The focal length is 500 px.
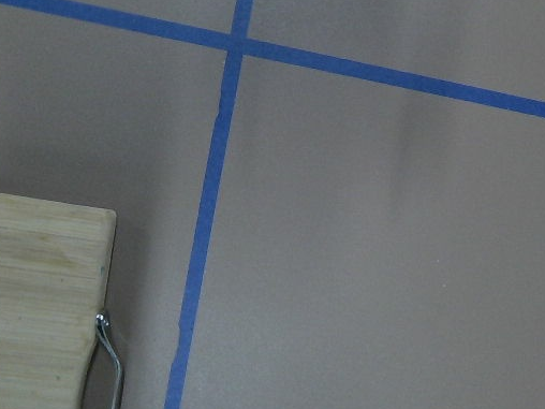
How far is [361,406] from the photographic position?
328 mm

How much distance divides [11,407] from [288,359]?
0.549ft

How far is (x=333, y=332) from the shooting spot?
32.5 centimetres

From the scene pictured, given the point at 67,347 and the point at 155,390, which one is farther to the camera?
the point at 155,390

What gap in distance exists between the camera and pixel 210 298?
1.048 feet

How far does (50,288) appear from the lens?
0.968ft

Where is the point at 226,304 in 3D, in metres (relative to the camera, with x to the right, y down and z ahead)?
(-0.029, 0.064, 0.320)

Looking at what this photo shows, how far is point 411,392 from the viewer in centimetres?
33.0

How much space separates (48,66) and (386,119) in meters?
0.211

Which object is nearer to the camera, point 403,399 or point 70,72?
point 70,72

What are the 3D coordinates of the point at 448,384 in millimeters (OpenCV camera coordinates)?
(120, 123, 331)

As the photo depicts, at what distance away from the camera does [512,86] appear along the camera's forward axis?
32.3 cm

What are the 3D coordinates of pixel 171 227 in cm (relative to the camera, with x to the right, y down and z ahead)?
(-6.4, 1.4, 31.6)

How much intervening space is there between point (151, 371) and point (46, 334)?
0.068 meters

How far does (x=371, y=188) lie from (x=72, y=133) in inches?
7.48

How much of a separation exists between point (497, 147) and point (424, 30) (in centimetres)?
9.1

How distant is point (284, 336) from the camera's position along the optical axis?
323mm

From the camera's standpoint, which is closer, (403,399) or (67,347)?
(67,347)

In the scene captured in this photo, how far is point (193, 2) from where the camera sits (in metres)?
0.310

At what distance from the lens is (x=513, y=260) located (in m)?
0.329

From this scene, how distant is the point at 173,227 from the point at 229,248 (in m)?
0.038
